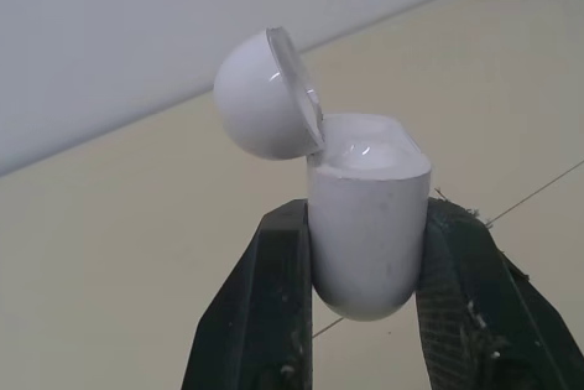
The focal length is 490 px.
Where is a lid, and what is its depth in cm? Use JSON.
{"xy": [265, 95], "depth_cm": 7.3}
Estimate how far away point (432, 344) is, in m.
0.08
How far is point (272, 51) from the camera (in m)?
0.07
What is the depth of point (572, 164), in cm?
32.4
